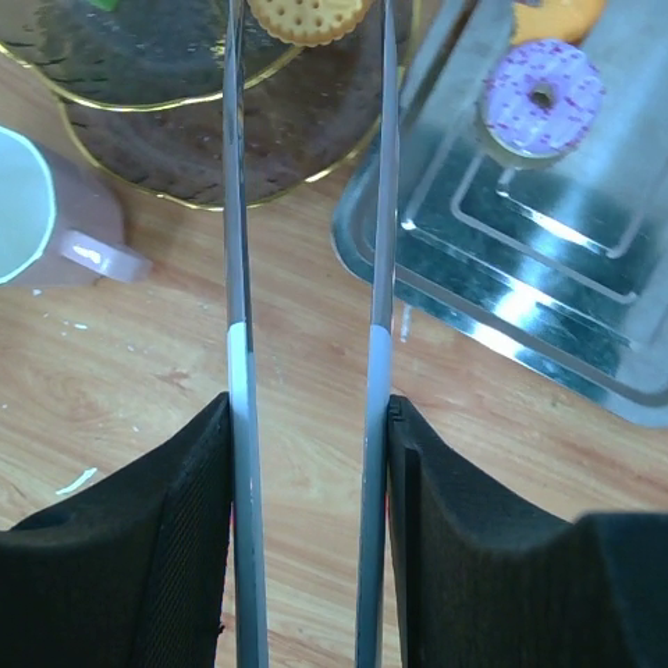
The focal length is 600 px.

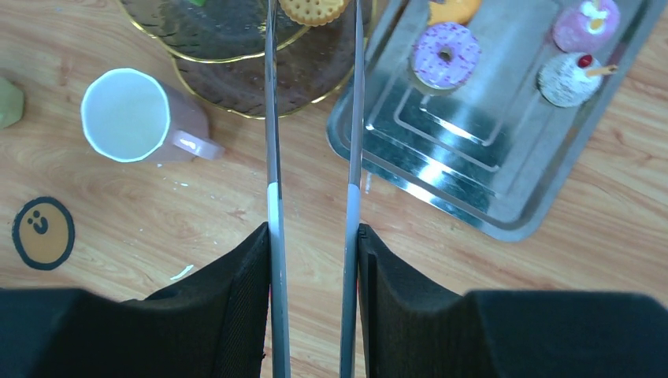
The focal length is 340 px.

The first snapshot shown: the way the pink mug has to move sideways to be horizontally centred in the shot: right.
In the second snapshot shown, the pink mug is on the left.
